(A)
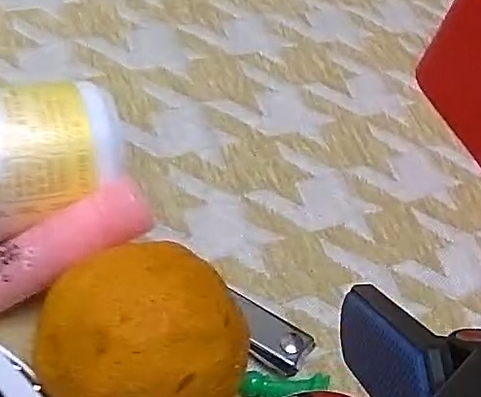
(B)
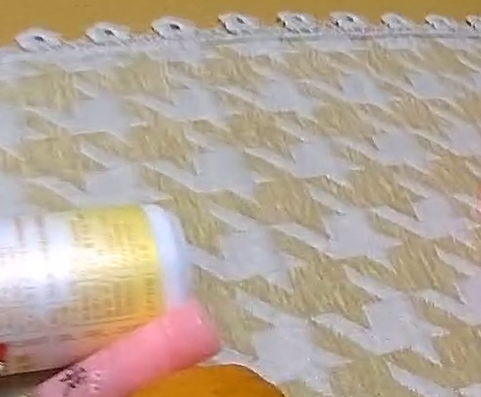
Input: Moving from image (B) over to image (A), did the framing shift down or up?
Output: Down.
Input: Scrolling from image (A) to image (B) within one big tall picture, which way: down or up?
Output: Up.
